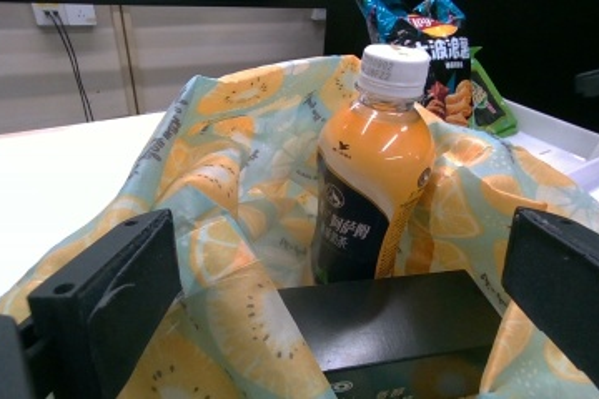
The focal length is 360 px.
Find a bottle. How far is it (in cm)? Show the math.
Position in the image: (376, 145)
Opposite edges: (319, 162), (430, 169)
Size in pixels = sqrt((430 - 319)^2 + (169 - 162)^2) = 111 px
Real size ≈ 5.4 cm
Depth = focal length * real size / size in pixels = 360 * 5.4 / 111 = 17.5 cm
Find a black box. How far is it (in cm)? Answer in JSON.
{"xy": [398, 331], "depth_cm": 17.4}
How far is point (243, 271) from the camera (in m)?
0.110
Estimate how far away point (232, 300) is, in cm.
10.8
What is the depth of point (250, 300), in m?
0.108
